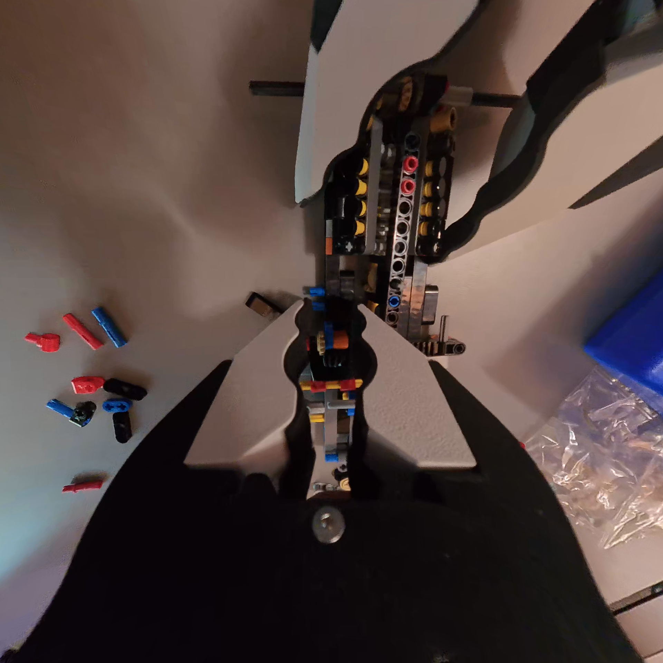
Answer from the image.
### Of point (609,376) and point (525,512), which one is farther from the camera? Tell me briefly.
I'd go with point (609,376).

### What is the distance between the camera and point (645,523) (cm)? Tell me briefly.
About 22.1cm from the camera.

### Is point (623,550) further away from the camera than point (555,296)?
Yep

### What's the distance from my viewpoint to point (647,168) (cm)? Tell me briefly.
7.9cm from the camera.

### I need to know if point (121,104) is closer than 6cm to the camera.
Nope

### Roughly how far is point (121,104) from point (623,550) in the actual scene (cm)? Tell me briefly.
That's roughly 47.0cm.

